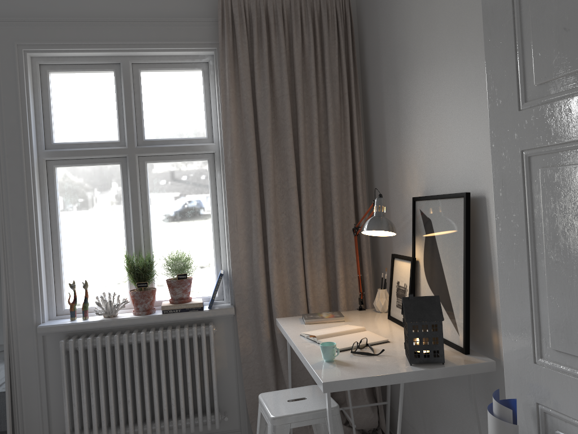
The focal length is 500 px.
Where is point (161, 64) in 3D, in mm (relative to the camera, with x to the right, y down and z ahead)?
(-776, -913, 3038)

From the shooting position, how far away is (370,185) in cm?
311

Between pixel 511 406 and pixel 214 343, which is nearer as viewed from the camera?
pixel 511 406

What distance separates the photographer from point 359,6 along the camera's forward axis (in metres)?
3.09

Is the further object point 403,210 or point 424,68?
point 403,210

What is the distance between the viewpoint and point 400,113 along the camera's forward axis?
259 centimetres

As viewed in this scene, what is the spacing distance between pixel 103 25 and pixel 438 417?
9.03 ft

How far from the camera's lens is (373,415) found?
2875mm

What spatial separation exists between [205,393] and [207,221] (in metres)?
1.01

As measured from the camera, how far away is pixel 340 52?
9.99 feet

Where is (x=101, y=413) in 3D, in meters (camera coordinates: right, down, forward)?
(-1.03, 1.09, 2.76)

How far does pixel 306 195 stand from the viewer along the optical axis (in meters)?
2.96

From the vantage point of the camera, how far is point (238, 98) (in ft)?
9.66

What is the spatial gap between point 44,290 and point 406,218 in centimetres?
207

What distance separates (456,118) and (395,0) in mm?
880

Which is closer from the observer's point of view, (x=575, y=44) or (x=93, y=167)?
(x=575, y=44)

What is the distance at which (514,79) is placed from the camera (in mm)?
1426

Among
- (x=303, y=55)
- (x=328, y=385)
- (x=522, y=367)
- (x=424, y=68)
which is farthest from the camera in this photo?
(x=303, y=55)

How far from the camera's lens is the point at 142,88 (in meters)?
3.04

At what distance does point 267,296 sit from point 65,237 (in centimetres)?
125

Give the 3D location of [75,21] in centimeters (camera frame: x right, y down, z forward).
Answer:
(-121, -110, 284)

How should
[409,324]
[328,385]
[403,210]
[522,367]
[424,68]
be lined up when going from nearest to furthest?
1. [522,367]
2. [328,385]
3. [409,324]
4. [424,68]
5. [403,210]

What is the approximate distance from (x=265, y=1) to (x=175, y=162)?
110cm
